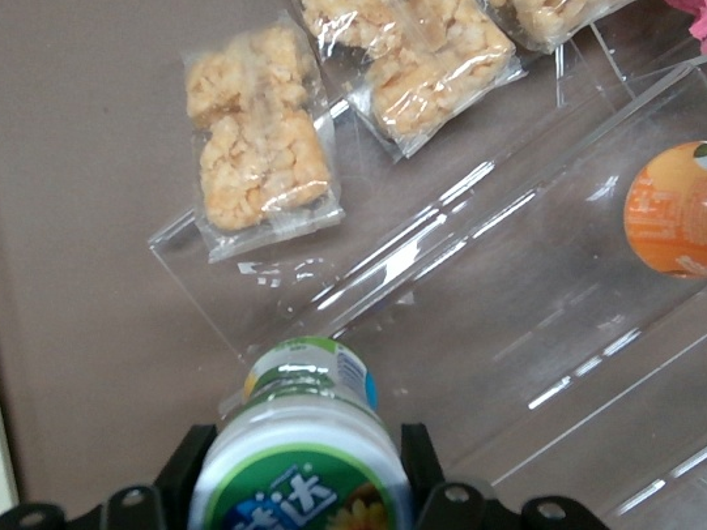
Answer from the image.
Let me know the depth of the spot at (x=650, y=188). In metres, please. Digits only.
0.185
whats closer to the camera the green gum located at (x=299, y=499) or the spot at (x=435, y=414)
green gum located at (x=299, y=499)
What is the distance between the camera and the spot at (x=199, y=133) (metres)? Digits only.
0.265
